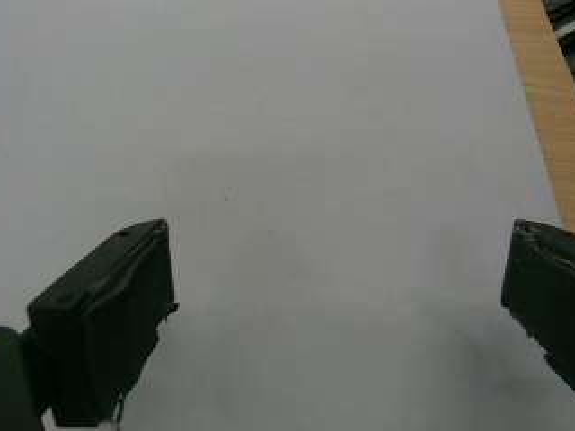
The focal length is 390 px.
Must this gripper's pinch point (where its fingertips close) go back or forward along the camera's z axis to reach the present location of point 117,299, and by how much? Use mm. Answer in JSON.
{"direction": "back", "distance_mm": 44}

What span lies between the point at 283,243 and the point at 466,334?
0.214ft

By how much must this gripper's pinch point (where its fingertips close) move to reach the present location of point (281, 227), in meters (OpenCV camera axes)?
(-0.015, -0.002, 0.028)

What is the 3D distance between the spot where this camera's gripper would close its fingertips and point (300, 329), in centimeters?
3.1

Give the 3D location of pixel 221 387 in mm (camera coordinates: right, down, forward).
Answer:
(-18, 49, 111)

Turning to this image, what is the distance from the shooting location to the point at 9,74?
0.191 m

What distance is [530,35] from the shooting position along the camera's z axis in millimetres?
227

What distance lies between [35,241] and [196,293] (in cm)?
6.2

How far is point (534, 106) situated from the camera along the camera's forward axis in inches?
7.54

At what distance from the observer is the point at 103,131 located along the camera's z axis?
16.8cm

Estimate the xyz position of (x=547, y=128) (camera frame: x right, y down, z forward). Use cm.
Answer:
(12.5, -4.2, 18.2)

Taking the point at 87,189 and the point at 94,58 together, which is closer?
the point at 87,189

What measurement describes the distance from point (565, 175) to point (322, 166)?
10.8cm

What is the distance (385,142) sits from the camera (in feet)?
0.528

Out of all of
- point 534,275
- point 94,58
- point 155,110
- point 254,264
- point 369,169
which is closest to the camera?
point 534,275

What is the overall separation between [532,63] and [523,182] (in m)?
0.106

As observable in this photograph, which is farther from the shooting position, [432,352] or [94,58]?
[94,58]

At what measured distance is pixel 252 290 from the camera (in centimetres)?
12.7

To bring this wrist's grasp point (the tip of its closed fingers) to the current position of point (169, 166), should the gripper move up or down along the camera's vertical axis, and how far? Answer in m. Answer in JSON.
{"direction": "up", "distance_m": 0.026}

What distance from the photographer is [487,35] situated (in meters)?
0.201

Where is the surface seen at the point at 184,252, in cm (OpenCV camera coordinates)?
(-3.5, 1.3, 13.5)

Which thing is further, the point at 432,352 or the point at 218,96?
the point at 218,96

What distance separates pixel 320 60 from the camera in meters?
0.192

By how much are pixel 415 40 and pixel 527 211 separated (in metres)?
0.109

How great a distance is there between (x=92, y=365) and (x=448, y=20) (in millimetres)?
230

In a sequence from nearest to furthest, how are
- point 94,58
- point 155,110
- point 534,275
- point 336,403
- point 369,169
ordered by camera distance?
point 534,275, point 336,403, point 369,169, point 155,110, point 94,58

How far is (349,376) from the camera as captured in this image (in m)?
0.112
